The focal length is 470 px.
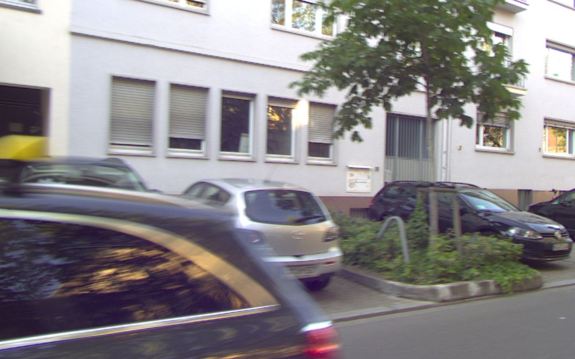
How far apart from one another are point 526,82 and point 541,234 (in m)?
12.1

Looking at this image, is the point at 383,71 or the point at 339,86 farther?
the point at 383,71

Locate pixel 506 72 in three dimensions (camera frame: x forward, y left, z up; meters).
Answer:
(6.86, -3.14, 1.49)

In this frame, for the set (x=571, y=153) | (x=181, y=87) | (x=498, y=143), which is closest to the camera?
(x=181, y=87)

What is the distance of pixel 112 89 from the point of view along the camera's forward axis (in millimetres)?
10516

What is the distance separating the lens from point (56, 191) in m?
1.48

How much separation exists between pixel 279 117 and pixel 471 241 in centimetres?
806

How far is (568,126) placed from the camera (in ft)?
68.3

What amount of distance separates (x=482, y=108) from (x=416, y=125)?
27.4 ft

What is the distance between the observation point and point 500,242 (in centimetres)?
764

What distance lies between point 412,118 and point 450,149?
5.76 ft

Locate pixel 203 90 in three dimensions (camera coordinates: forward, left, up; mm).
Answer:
(11689, 2141, 2177)

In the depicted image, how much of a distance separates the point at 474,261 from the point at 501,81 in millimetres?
2826

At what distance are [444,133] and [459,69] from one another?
30.1ft

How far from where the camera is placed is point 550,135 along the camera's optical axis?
2157cm

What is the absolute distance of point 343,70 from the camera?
8552 mm

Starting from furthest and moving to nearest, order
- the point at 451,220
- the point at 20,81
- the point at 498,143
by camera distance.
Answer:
the point at 498,143 → the point at 20,81 → the point at 451,220

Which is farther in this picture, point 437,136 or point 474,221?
point 437,136

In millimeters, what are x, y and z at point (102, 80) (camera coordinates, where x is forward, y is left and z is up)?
(10258, 4156, 2145)

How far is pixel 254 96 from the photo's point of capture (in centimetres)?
1235

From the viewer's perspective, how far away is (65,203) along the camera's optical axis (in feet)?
4.88

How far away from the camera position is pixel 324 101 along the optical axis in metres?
13.7

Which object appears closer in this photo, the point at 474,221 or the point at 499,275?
the point at 499,275
